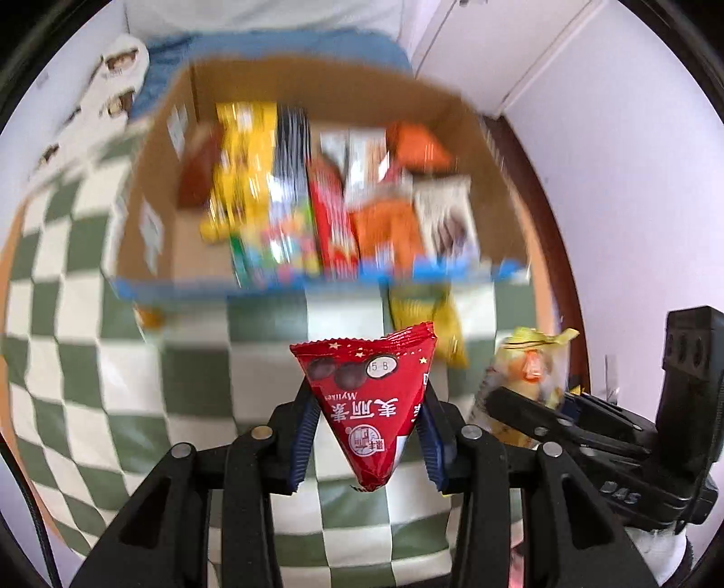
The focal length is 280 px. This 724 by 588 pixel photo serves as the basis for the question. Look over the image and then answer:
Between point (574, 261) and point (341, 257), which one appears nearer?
point (341, 257)

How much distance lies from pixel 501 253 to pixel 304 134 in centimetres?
24.6

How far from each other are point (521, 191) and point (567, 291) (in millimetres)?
746

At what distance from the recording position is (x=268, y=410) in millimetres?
242

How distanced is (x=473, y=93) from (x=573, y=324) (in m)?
1.800

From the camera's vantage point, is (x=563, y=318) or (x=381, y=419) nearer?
(x=381, y=419)

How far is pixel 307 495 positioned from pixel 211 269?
253 mm

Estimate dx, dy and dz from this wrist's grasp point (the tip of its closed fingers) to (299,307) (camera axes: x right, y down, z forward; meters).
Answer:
(-0.062, -0.031, 0.134)

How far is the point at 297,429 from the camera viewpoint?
0.079 meters

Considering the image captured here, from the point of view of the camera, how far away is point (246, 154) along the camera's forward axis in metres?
0.234

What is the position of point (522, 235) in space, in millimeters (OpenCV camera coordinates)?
(143, -62, 216)

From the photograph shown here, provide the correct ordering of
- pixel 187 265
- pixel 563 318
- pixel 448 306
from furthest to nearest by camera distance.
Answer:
pixel 563 318 > pixel 448 306 > pixel 187 265

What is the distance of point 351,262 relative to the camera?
0.252m

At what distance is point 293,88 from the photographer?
232 mm

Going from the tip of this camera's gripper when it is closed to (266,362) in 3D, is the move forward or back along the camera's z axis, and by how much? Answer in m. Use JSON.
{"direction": "forward", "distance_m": 0.118}

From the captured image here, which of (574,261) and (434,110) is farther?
(574,261)

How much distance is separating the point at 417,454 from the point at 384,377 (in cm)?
23.2

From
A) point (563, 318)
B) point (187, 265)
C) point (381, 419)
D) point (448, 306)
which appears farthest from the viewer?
point (563, 318)

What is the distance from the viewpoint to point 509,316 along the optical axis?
0.332 metres

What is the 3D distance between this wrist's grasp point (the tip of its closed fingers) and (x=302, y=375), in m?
0.142

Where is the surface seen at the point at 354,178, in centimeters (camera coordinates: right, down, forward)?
(-0.9, -11.9, 24.6)

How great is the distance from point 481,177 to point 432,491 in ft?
1.160

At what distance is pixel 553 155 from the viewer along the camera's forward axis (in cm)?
139.2

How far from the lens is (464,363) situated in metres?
0.306

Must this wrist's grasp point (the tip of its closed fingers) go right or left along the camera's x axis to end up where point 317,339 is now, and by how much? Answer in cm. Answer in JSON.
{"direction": "left", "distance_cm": 4.4}

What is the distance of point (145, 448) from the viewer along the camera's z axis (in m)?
0.193

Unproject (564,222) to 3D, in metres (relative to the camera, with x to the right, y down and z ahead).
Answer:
(1.362, -0.555, 1.476)
